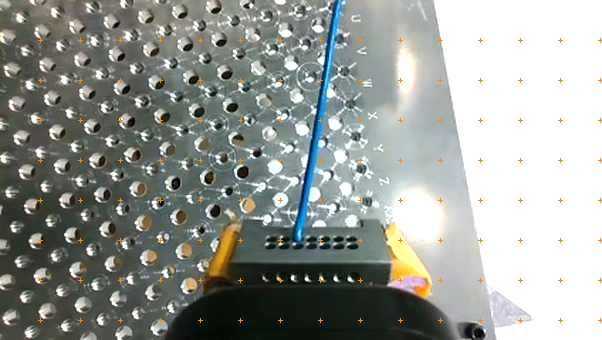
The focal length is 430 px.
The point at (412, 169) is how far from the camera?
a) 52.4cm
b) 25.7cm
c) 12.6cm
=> b) 25.7cm
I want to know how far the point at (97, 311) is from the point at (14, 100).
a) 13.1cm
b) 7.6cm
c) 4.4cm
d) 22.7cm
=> a) 13.1cm
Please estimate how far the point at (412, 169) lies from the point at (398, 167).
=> 0.9cm
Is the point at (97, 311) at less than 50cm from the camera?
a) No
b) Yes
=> b) Yes
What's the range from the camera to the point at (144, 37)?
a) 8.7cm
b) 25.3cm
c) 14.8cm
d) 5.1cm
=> b) 25.3cm
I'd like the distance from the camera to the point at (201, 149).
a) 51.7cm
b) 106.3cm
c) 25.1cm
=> c) 25.1cm
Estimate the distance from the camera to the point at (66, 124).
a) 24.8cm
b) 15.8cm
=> a) 24.8cm
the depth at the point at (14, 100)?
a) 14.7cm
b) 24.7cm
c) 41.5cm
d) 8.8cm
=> b) 24.7cm
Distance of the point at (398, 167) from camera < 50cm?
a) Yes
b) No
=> a) Yes
